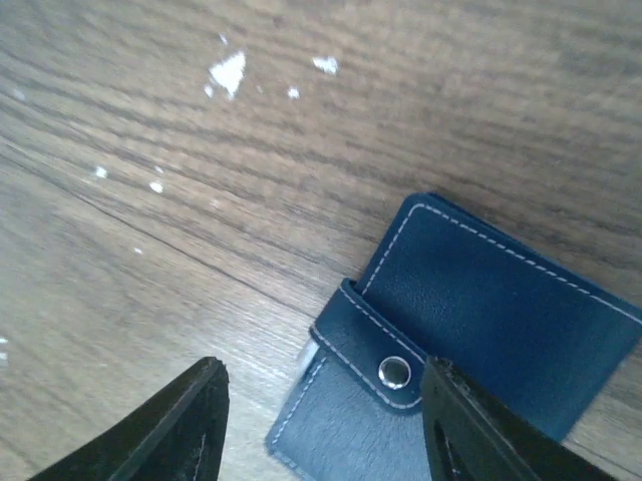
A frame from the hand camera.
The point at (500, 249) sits eleven centimetres from the camera.
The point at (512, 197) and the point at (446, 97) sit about four centimetres from each other.
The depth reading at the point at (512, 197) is thirteen centimetres.
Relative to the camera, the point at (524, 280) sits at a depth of eleven centimetres.
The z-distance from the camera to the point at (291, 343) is sixteen centimetres.
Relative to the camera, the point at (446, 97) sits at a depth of fourteen centimetres.
